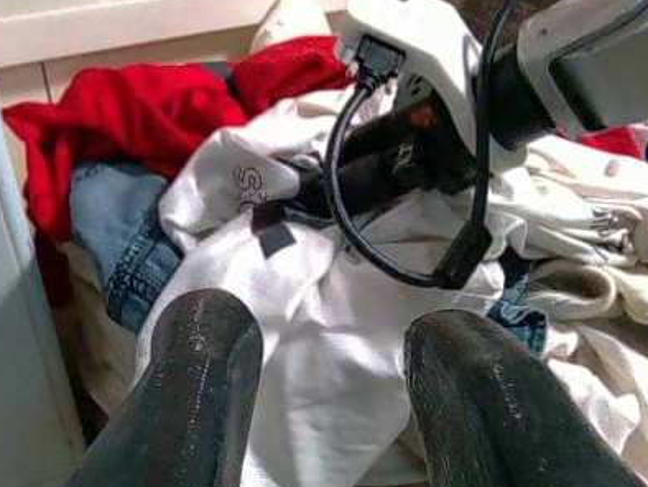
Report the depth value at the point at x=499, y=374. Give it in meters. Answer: 0.075 m
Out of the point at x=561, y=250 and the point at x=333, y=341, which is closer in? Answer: The point at x=333, y=341
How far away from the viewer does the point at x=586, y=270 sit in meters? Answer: 0.359 m
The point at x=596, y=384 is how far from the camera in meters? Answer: 0.337 m
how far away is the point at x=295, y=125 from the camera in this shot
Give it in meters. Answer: 0.367 m
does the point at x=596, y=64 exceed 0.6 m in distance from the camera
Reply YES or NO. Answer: NO
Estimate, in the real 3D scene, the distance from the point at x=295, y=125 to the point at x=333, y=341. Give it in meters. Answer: 0.134 m
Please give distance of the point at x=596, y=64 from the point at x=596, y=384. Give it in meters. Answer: 0.155 m
